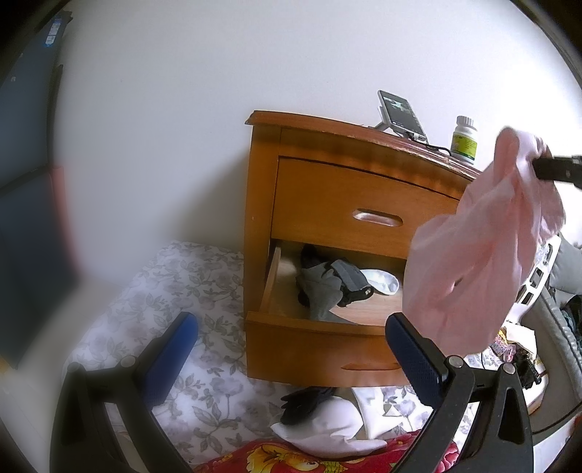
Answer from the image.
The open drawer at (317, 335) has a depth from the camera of 9.7 inches.
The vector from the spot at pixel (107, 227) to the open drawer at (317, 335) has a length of 48.3 inches.
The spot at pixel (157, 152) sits 27.6 inches from the camera.
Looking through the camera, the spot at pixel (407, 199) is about 13.8 inches away.
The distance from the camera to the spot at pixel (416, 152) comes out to 11.1 inches.
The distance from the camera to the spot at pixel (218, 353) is 18.3 inches.
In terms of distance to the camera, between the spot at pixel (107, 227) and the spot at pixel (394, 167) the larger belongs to the spot at pixel (107, 227).
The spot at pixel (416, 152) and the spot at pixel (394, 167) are 1.9 inches apart.
